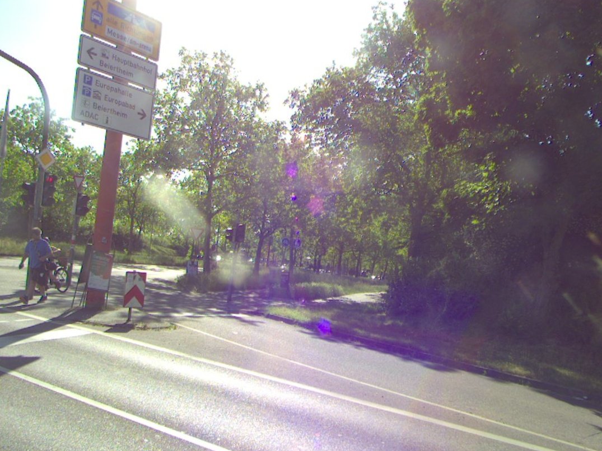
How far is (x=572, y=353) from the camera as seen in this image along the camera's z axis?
1241cm

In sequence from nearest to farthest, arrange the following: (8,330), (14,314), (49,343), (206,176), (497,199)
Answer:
(49,343)
(8,330)
(14,314)
(497,199)
(206,176)

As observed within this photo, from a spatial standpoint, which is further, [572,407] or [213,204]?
[213,204]

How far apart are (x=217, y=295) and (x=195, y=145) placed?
46.3ft

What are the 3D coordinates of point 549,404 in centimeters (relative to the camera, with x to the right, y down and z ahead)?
(403, 279, 876)

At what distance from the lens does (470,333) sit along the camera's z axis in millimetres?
14568

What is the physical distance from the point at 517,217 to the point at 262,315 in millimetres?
8484

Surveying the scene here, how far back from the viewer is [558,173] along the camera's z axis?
11.8 metres

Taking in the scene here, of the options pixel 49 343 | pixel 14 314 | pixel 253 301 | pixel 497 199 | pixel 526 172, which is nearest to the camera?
pixel 49 343

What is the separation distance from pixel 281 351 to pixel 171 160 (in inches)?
963

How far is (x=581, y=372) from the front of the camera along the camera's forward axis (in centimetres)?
1149

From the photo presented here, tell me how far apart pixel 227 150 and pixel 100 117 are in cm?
2417

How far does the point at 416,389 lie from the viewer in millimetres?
8487

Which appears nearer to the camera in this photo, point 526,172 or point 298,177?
point 526,172

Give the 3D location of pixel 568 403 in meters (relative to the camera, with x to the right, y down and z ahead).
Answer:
(4.51, 2.89, 9.13)

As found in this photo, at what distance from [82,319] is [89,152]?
7159 centimetres

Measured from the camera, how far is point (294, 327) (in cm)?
1567

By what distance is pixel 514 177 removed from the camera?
12504mm

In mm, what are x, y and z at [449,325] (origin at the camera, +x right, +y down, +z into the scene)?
(4143, 2696, 15296)

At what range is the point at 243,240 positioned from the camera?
73.6ft

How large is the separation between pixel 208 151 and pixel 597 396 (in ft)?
92.9

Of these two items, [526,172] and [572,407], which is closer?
[572,407]

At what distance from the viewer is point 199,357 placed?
28.9 feet
